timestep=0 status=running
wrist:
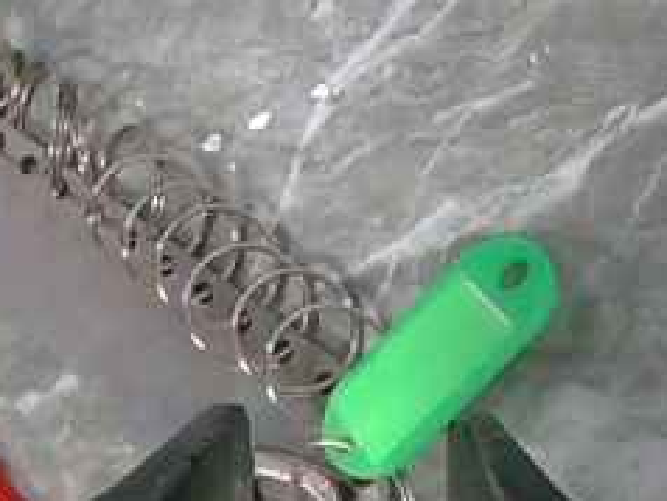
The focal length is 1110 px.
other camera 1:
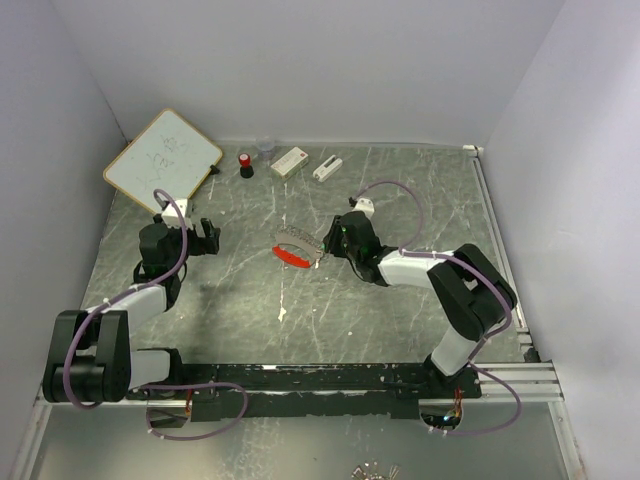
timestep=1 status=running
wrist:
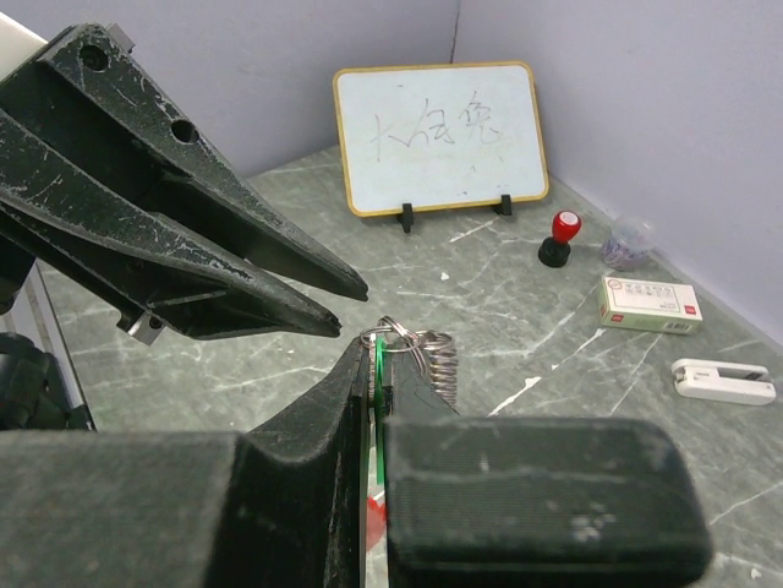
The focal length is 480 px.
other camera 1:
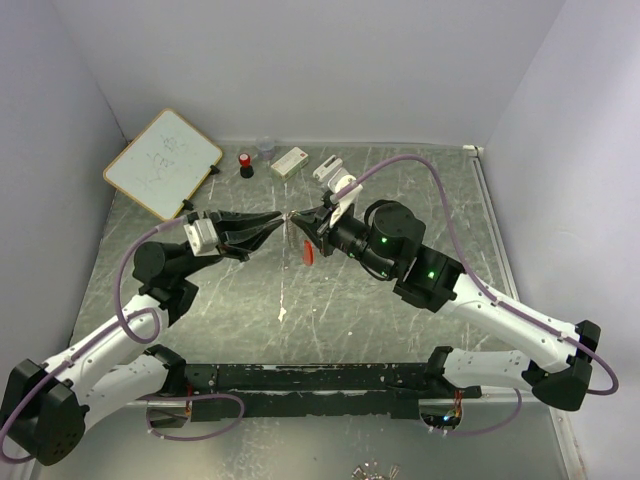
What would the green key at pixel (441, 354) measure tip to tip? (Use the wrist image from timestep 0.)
Around 0.049 m.
